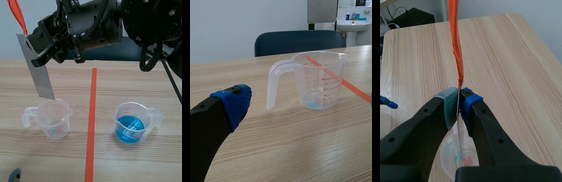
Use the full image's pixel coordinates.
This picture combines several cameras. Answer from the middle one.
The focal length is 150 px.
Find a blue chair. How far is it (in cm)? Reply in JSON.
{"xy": [299, 42], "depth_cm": 73.5}
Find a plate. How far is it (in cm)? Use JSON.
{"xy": [322, 10], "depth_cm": 127.4}
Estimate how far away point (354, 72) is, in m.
0.43
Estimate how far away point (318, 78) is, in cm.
22.6
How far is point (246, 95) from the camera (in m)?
0.11
